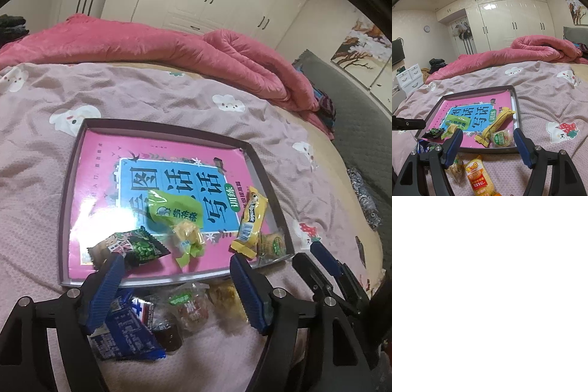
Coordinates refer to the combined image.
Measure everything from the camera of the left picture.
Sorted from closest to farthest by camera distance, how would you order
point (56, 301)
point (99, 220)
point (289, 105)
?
point (56, 301), point (99, 220), point (289, 105)

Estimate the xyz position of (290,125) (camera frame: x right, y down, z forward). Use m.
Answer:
(0.356, -0.264, 0.596)

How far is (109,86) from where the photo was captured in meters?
0.318

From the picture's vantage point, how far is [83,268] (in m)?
0.153

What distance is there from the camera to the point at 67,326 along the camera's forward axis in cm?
4.4

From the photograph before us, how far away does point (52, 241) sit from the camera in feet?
0.491

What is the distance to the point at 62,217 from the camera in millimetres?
150

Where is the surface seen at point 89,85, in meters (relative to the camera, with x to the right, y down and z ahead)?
(-0.208, -0.231, 0.284)

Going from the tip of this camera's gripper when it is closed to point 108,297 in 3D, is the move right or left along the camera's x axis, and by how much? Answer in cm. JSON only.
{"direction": "left", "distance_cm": 3.2}

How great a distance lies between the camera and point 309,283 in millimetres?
140

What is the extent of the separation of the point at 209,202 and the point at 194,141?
0.392ft

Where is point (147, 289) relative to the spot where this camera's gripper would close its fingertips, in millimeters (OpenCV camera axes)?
(-30, 41, 19)

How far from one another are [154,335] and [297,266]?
0.154 meters

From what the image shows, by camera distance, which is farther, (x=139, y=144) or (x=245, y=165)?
(x=245, y=165)

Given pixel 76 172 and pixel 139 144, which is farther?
pixel 139 144

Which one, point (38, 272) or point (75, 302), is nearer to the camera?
point (75, 302)

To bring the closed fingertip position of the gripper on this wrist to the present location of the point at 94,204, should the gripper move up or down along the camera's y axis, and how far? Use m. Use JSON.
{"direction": "up", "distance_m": 0.032}

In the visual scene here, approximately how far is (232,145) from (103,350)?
1.197 ft

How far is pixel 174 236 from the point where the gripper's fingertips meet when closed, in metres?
0.070

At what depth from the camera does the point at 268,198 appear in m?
0.310

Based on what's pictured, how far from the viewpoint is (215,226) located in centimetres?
25.0

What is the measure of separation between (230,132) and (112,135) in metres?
0.235

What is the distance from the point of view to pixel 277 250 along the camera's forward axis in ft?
0.775

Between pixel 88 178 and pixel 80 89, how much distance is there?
0.218m

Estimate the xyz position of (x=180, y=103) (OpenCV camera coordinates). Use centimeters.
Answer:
(-2.9, -19.7, 36.1)

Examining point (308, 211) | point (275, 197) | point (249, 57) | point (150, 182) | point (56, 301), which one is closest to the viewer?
point (56, 301)

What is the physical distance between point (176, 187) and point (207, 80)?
1.332 feet
